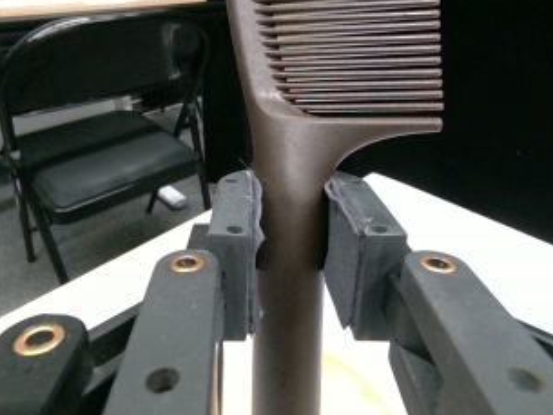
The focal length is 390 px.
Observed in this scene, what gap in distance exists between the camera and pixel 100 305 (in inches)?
12.96

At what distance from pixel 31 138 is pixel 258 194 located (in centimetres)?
111.6

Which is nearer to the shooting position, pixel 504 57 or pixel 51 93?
pixel 51 93

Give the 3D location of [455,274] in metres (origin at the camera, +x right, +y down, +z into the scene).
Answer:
(0.032, 0.012, 0.070)

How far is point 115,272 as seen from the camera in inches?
14.23

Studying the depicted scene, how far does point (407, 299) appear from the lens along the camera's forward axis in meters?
0.071

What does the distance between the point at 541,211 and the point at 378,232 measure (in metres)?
0.952

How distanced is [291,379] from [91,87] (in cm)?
80.7

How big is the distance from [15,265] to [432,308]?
145.7 cm

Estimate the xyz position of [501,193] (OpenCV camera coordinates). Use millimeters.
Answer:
(508, -33, 905)

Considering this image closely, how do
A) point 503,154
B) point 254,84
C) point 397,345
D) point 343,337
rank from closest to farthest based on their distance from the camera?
1. point 397,345
2. point 254,84
3. point 343,337
4. point 503,154

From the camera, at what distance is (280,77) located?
3.85 inches

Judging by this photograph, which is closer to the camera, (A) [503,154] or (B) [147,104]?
(A) [503,154]

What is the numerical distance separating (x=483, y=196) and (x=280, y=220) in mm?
964

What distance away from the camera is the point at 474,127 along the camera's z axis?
899mm

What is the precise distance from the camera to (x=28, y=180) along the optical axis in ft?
2.727

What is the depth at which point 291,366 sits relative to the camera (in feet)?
0.346

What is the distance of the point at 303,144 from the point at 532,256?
0.378 m

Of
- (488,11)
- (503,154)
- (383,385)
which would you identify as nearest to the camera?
(383,385)

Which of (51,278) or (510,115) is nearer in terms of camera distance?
(510,115)

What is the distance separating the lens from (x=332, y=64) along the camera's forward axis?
0.096 metres

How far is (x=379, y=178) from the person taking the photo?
1.614 feet

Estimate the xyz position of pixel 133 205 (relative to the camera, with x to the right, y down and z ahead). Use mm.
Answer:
(-553, -7, 1497)
